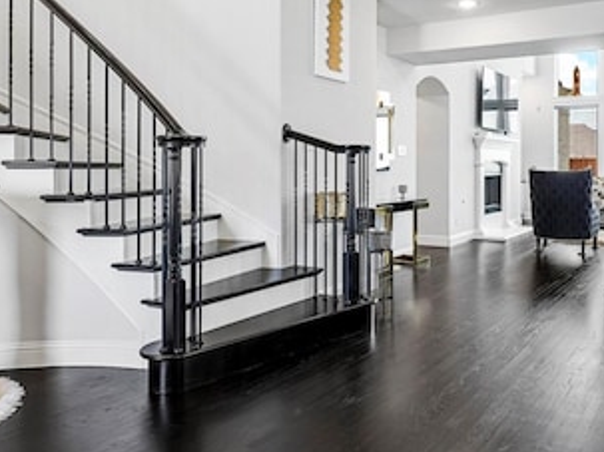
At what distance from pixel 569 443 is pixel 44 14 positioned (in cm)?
436

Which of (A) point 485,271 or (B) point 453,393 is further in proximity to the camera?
(A) point 485,271

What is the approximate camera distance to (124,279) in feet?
11.0

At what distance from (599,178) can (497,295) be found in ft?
18.9

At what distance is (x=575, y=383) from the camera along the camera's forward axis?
2896 mm

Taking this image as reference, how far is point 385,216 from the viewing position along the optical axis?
565cm

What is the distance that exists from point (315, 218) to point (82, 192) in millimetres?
1495

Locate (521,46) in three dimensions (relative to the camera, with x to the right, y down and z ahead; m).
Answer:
(2.16, -1.77, 5.40)

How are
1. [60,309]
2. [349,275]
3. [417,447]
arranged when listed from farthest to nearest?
[349,275]
[60,309]
[417,447]

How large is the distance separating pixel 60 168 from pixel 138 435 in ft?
4.99

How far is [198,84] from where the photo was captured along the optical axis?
13.8ft

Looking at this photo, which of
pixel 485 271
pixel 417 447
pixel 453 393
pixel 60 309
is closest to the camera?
pixel 417 447

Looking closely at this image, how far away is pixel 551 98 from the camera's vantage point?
9897 mm

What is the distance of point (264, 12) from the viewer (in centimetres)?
396

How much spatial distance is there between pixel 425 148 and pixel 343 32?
352cm

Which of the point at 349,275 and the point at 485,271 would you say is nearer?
the point at 349,275

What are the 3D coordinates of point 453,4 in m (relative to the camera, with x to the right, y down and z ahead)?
(1.39, -2.04, 5.09)

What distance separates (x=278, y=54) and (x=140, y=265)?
1676mm

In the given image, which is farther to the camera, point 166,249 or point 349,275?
point 349,275

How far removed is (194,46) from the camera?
4.20 meters

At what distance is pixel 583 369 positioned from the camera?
3079mm

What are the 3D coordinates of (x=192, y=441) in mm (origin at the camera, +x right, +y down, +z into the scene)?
(-411, 842, 2544)

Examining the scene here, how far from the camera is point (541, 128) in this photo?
1004cm
